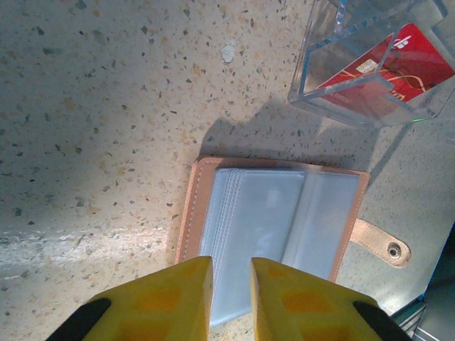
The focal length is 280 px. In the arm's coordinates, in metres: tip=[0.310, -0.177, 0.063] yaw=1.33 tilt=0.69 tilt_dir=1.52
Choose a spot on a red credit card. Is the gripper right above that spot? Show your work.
Red credit card: at (414, 67)
Going straight down, the gripper lands at: (161, 212)
Gap right in the picture ≈ 0.141 m
Gap up in the picture ≈ 0.064 m
Picture right, in the arm's axes = (cos(yaw), sin(yaw)) = (cos(1.33), sin(1.33)) = (0.238, 0.971)
Picture up, in the arm's axes = (-sin(yaw), cos(yaw)) = (-0.971, 0.238)
Move = gap right · picture right + gap up · picture up = 0.141 · (0.238, 0.971) + 0.064 · (-0.971, 0.238) = (-0.029, 0.152) m
Goal = tip + move = (0.310, -0.177) + (-0.029, 0.152) = (0.281, -0.025) m
Distance to move = √((-0.029)² + 0.152²) = 0.155 m
Lined up (within 0.02 m)? 0.155 ≥ 0.02, so no
